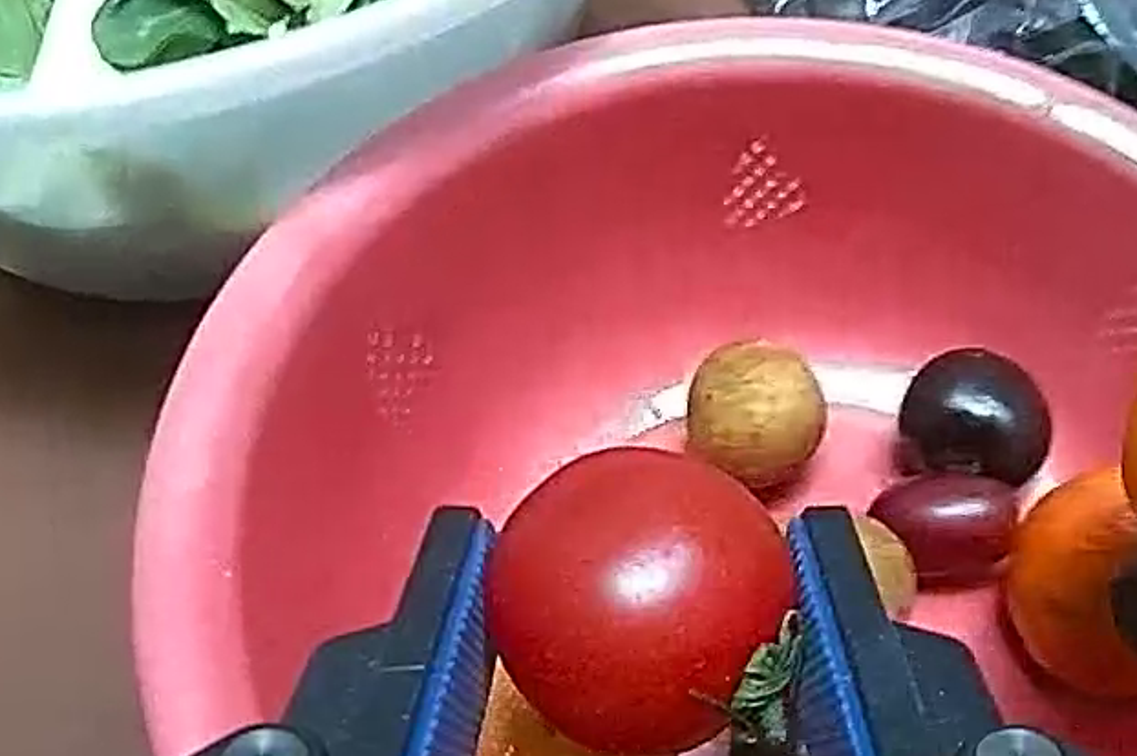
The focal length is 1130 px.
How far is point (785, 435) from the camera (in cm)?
19.3
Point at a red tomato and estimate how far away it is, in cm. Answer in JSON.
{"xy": [637, 574], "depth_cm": 10.2}
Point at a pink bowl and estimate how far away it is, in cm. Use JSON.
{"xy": [505, 285], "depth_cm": 19.9}
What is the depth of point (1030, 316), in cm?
21.1
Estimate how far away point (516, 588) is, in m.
0.11
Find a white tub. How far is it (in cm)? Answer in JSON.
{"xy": [139, 196], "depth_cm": 18.5}
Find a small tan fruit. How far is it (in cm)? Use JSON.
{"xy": [748, 409], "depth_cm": 19.3}
